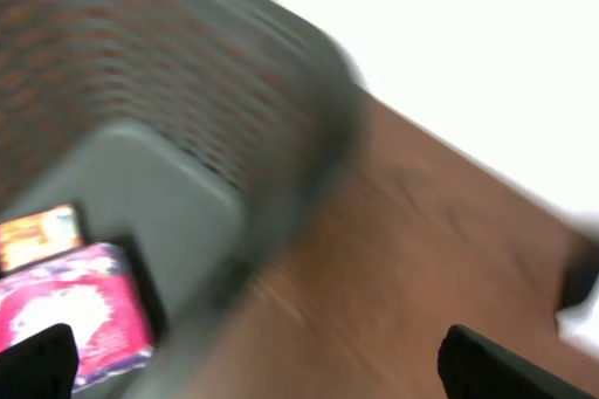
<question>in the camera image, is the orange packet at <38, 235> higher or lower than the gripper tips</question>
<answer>In the camera image, the orange packet at <38, 235> appears higher than the gripper tips.</answer>
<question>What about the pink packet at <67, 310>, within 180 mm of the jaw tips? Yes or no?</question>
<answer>no</answer>
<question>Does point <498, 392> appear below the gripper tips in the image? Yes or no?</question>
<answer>Yes.</answer>
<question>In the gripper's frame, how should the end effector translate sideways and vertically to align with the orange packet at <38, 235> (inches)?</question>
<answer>Aligning the claw with the orange packet at <38, 235> in the gripper's frame takes 9.0 in to the left and 4.9 in down.</answer>
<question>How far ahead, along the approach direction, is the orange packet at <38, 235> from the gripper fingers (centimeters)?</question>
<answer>It's 27.0 cm.</answer>
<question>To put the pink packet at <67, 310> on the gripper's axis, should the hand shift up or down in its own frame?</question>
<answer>For pointing at the pink packet at <67, 310>, the required vertical shift in the gripper frame is down.</answer>
